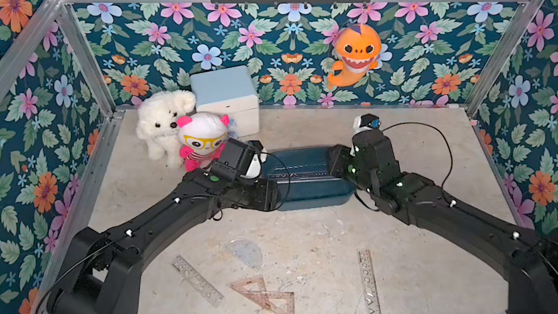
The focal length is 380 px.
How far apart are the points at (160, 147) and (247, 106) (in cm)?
26.9
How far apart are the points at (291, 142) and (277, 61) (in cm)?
24.8
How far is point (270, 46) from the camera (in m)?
1.098
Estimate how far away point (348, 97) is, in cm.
124.2
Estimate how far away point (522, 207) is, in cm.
103.5
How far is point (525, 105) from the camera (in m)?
1.020
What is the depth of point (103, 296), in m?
0.447
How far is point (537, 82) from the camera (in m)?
0.972
